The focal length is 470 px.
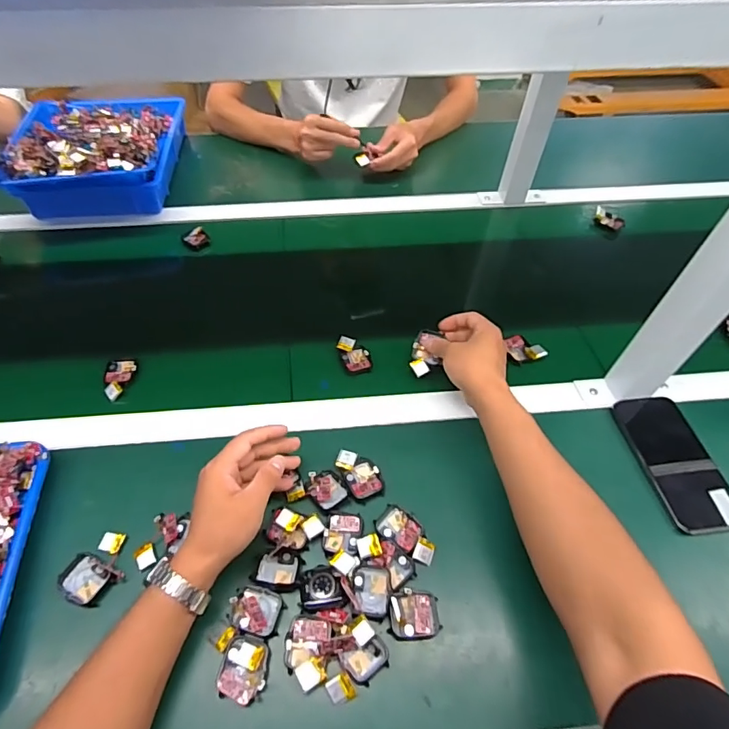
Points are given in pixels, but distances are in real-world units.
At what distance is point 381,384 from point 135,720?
396 mm

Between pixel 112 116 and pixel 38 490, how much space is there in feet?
2.41

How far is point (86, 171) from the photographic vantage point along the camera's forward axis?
67.8 cm

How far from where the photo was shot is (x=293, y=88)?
976 mm

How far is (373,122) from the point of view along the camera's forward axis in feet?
3.46

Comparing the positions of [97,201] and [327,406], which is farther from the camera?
[97,201]

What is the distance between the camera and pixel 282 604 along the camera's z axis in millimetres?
426

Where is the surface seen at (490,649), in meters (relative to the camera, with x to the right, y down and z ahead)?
(0.109, 0.248, 0.417)

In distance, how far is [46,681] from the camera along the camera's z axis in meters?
0.38

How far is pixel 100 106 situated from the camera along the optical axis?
86.4 cm

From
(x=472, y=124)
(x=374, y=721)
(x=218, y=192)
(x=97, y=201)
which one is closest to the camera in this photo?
(x=374, y=721)

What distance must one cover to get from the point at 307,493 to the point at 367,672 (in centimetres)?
16.6

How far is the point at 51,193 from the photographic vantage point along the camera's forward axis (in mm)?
708

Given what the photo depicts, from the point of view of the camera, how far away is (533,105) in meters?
0.72

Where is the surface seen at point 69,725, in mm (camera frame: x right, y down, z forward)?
(-205, 250, 314)

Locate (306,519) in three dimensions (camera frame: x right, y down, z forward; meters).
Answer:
(-0.059, 0.154, 0.464)

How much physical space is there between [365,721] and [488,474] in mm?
246

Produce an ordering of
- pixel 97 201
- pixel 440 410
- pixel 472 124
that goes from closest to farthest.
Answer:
pixel 440 410 < pixel 97 201 < pixel 472 124

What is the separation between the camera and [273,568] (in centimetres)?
44.2

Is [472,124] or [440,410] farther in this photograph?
[472,124]

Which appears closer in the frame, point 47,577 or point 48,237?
point 47,577

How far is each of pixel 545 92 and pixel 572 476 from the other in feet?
1.91

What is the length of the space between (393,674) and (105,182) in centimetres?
75.6
